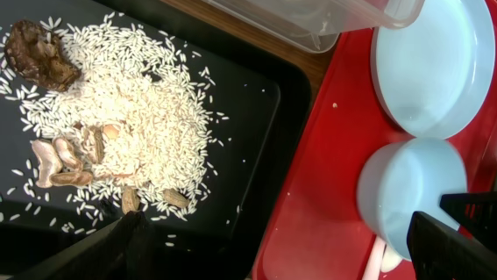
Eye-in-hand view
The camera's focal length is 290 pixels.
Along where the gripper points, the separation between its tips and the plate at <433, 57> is 26.0 cm.
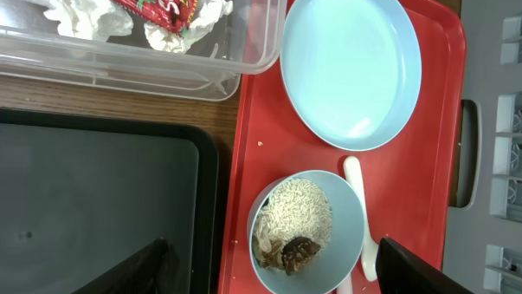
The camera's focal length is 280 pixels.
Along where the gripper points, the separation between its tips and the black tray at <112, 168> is 12.7 cm.
